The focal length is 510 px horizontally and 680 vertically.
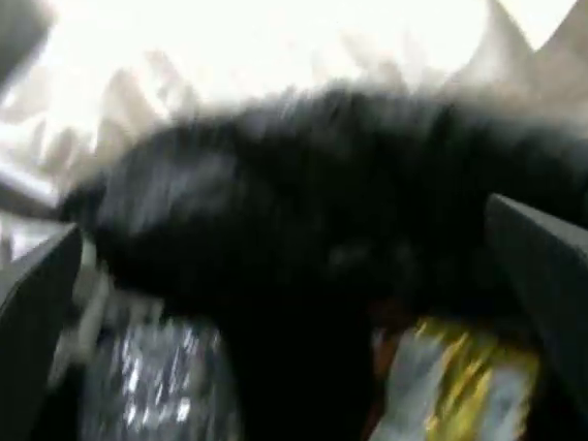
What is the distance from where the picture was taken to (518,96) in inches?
25.20

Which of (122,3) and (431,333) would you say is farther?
(122,3)

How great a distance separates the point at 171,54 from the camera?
0.58 m

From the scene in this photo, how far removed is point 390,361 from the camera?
0.25 m

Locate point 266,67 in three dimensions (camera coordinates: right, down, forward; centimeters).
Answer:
(-3.5, -13.8, 60.0)

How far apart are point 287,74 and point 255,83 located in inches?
1.54

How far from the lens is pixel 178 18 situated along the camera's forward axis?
1.875 ft

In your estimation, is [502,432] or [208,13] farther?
[208,13]

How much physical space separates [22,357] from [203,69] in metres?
0.52

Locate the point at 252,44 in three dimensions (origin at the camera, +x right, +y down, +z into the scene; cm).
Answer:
(-5.1, -15.7, 59.4)

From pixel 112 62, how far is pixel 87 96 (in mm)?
42

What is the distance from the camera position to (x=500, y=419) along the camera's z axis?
0.24 meters

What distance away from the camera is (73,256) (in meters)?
0.12

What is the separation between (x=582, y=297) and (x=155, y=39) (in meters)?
0.54

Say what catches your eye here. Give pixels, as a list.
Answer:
- clear green-labelled bottle [158, 420]

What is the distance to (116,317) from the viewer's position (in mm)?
194

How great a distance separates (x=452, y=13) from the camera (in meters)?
0.62

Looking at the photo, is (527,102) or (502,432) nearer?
(502,432)
